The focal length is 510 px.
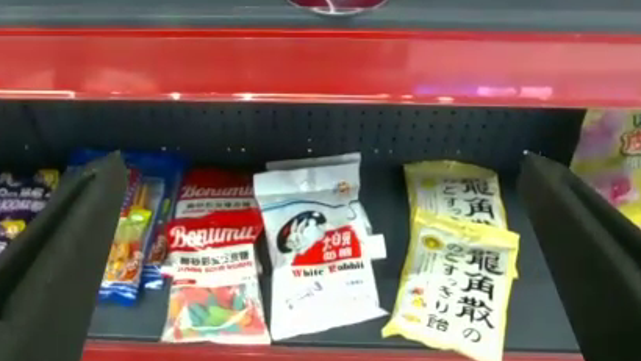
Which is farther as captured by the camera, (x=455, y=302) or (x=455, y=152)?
(x=455, y=152)

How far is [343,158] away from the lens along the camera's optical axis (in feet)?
2.479

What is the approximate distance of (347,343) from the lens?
595 mm

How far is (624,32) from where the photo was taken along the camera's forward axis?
0.963ft

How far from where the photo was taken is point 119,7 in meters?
0.292

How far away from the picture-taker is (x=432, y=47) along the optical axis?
0.290 m

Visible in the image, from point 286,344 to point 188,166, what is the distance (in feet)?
1.046

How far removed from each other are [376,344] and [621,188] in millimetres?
376

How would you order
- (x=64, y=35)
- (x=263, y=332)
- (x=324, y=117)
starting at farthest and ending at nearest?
(x=324, y=117), (x=263, y=332), (x=64, y=35)

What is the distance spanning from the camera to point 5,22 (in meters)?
0.283

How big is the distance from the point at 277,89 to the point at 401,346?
40.3cm

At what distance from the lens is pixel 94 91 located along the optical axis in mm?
296

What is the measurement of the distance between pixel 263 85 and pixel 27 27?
0.139m

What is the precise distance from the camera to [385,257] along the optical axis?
66.3 centimetres

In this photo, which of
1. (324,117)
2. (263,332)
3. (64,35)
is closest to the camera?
(64,35)

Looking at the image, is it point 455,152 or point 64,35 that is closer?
point 64,35

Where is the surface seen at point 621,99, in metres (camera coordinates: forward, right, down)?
(0.310, 0.172, -0.047)

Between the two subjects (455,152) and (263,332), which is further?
(455,152)

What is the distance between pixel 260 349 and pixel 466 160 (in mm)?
409

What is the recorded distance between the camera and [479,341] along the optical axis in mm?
584

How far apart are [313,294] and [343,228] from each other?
92 millimetres

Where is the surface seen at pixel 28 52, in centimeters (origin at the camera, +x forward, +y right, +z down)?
(28.5, -16.8, -7.4)

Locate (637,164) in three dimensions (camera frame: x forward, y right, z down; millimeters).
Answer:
(668, 390, -19)
